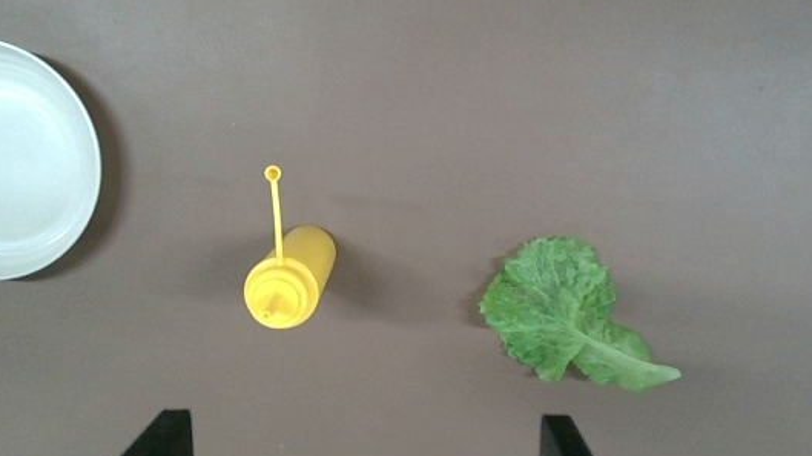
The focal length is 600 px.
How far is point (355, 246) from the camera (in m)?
0.516
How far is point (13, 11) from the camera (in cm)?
49.1
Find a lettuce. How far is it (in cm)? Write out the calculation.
Location: (548, 301)
Edges: (517, 253), (607, 383)
Size in pixels = sqrt((607 - 517)^2 + (383 - 253)^2) = 158 px
True size: about 13.5 cm
Distance = focal length * true size / size in pixels = 600 * 13.5 / 158 = 51.3 cm
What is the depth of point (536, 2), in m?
0.489
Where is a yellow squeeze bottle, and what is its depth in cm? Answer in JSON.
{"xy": [286, 284], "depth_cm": 36.6}
